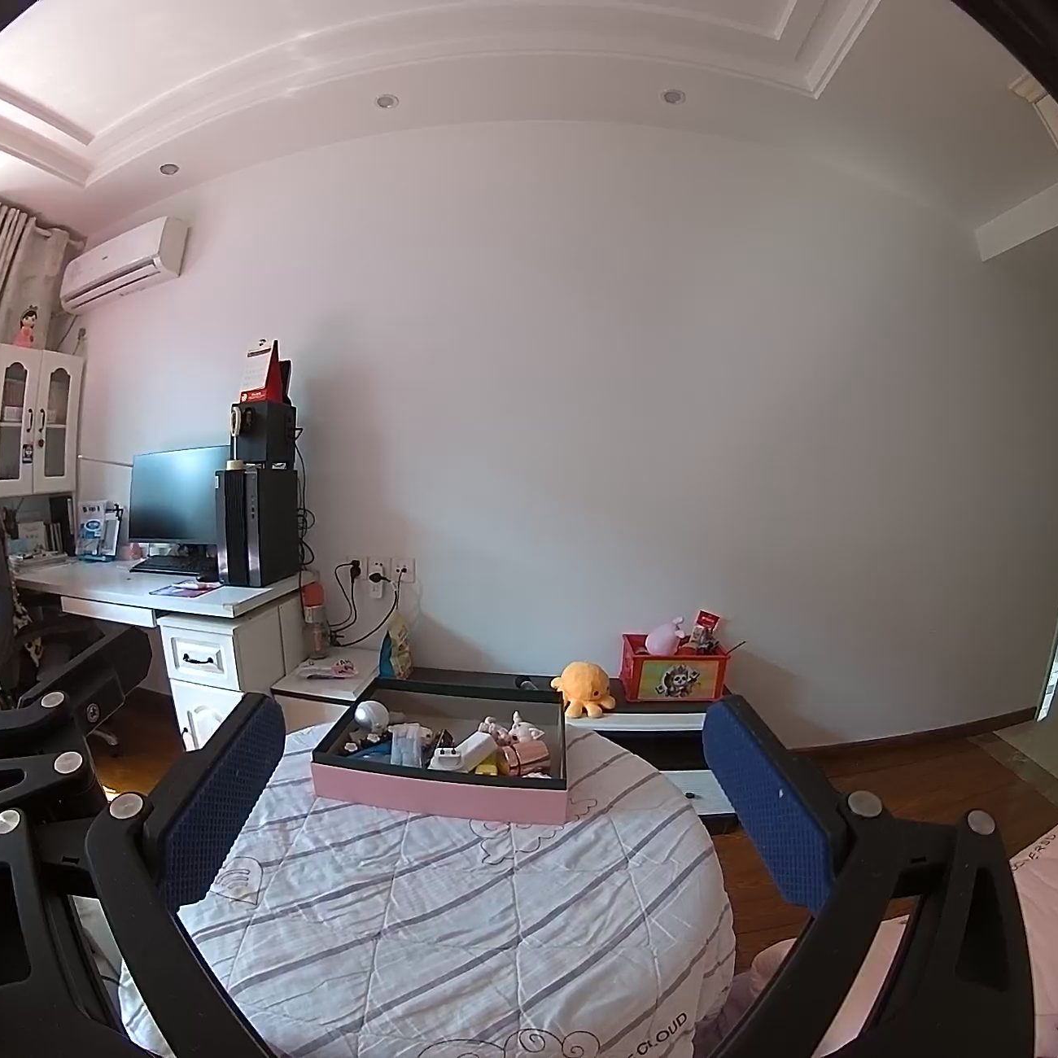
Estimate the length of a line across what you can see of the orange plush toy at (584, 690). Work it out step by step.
Physical span: about 18.5 cm
Edge pixels: (571, 662), (597, 718)
Span in the image = sqrt((597 - 571)^2 + (718 - 662)^2) = 62 px
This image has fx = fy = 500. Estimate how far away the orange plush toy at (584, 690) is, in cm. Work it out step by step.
Distance = focal length * physical span / span in the image = 500 * 18.5 / 62 = 149.2 cm
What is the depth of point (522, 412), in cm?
163.5
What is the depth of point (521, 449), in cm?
165.0
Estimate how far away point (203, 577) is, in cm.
149.4
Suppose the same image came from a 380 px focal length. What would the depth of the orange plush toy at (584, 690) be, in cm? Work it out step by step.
Distance = focal length * physical span / span in the image = 380 * 18.5 / 62 = 113.4 cm
